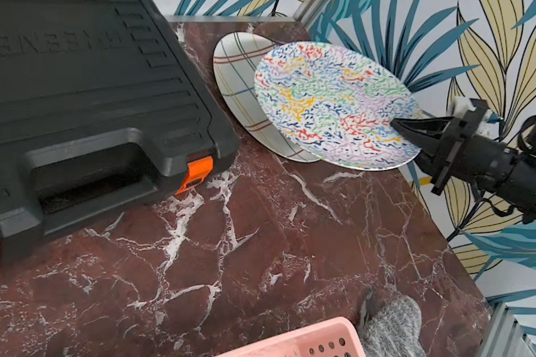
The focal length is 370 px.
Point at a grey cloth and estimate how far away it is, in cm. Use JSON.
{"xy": [390, 324], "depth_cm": 49.9}
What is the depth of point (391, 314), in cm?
50.6
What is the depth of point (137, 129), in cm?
36.1
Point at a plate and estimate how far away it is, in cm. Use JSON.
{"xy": [332, 98], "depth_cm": 54.4}
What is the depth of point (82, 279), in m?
0.35
